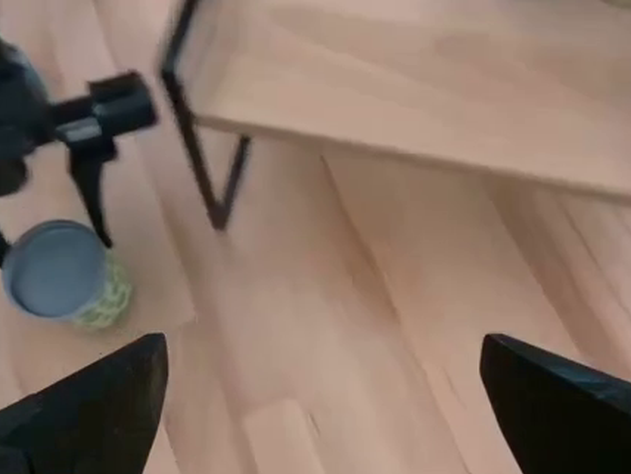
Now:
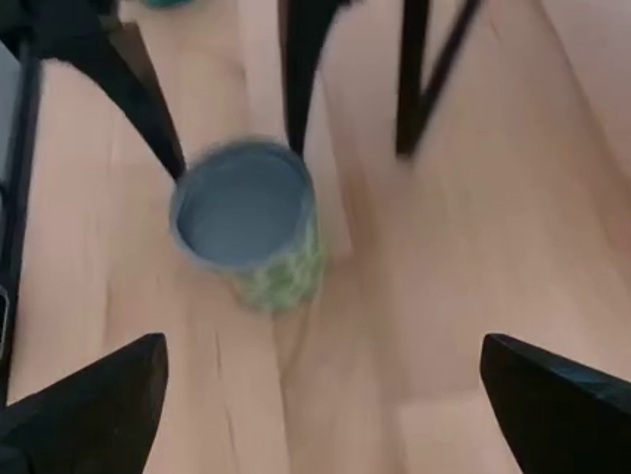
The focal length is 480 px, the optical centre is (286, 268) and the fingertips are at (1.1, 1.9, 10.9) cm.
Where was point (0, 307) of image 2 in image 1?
out of view
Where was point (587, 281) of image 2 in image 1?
[344, 311]
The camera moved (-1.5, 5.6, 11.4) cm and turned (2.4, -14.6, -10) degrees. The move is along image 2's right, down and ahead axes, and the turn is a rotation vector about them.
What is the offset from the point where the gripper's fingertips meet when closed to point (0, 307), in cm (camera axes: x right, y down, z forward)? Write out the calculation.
Same point in image 1: out of view, so can't triangulate
Depth ≈ 25.8 cm
Right of the camera = (x − centre x) × depth / focal length = (0 − 286) × 25.8 / 480 = -15.4 cm
Down from the camera = (y − centre y) × depth / focal length = (307 − 268) × 25.8 / 480 = 2.1 cm
From the fingertips = (right, down, depth) − fingertips = (-15.4, 2.1, 25.8) − (1.1, 1.9, 10.9) = (-16.5, 0.2, 14.9) cm
Would the fingertips close on that exact spot? no
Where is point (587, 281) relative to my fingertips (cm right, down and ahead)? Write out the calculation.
Same point in image 1: (344, 311)
Lens distortion: small
Without the rotation = (344, 311) rotated by (-2.4, 14.6, 10) degrees = (464, 356)
Parallax in x = 464 − 587 = -123 px
Pixels from centre = 464 − 286 = 178 px
Depth = (focal length × move right − pixels from centre × move ahead) / parallax = (480 × (-1.5) − 178 × 11.4) / (-123) = (-720 − 2029.2) / (-123) = -2749.2 / (-123) = 22.4 cm
Right of the camera ≈ 14.2 cm
Down from the camera ≈ 0.6 cm
From the fingertips = (right, down, depth) − fingertips = (14.2, 0.6, 22.4) − (1.1, 1.9, 10.9) = (13.1, -1.3, 11.5) cm
Would the fingertips close on that exact spot? no
